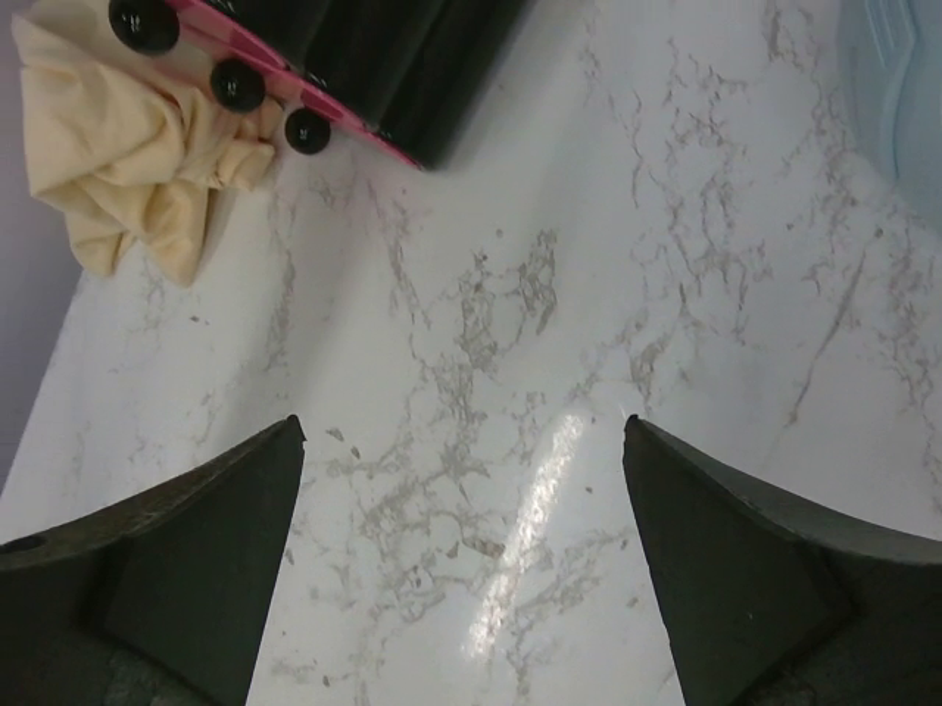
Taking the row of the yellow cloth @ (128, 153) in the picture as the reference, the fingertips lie below it.
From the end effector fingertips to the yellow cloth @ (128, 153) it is 14.1 in.
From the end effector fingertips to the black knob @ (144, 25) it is 10.5 in.
